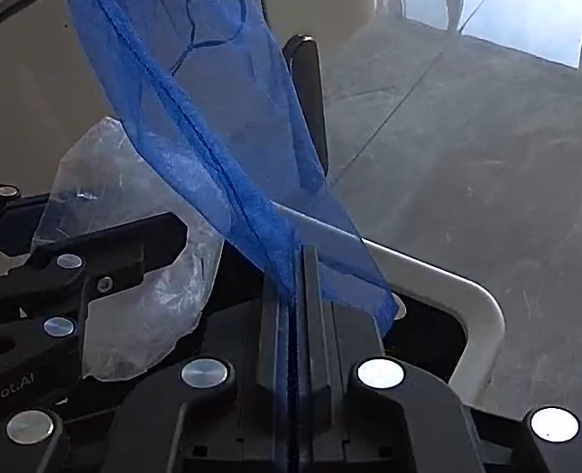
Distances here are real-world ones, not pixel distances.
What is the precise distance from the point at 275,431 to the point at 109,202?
4.09 inches

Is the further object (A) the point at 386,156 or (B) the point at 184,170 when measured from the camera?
(A) the point at 386,156

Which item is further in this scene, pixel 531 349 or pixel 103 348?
pixel 531 349

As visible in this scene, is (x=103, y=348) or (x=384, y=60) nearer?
(x=103, y=348)

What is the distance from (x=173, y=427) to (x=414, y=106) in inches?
30.91

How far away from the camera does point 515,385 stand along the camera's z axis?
1.690ft

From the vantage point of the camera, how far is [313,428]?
0.078m

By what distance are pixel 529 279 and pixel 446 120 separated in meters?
0.292

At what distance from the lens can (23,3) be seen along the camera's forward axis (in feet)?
1.008

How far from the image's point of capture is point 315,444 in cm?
7.5

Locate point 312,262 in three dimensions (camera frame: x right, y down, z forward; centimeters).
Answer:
(0.4, 0.5, 11.2)

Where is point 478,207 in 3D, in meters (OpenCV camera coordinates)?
(0.233, -0.031, 0.664)

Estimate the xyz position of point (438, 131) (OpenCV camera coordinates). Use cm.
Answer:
(21.1, -14.6, 76.1)

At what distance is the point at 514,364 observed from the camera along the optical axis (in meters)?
0.530

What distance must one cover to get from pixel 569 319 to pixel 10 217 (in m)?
0.558

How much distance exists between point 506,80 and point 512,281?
14.99 inches

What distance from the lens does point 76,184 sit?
0.522 feet

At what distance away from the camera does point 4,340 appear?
0.108 m

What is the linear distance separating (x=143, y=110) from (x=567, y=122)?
0.764 meters

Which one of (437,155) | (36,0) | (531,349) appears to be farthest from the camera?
(437,155)

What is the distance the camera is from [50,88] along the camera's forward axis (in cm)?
36.0

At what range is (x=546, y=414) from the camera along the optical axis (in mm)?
72

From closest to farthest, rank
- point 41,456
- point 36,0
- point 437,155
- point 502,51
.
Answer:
point 41,456 → point 36,0 → point 437,155 → point 502,51
